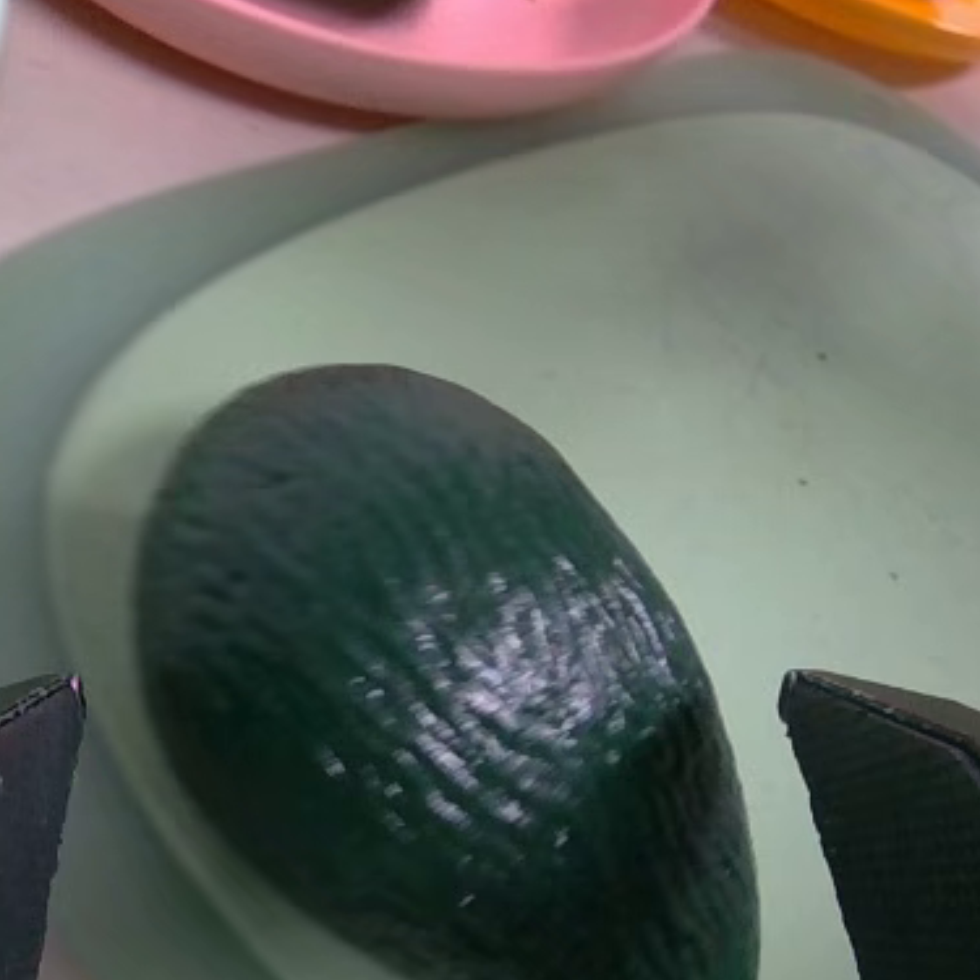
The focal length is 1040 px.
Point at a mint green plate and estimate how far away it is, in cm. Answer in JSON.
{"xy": [868, 325], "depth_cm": 23.7}
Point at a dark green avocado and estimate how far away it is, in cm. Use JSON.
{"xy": [427, 686], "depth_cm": 10.0}
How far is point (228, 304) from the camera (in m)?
0.17
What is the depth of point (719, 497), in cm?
19.3
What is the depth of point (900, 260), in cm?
25.4
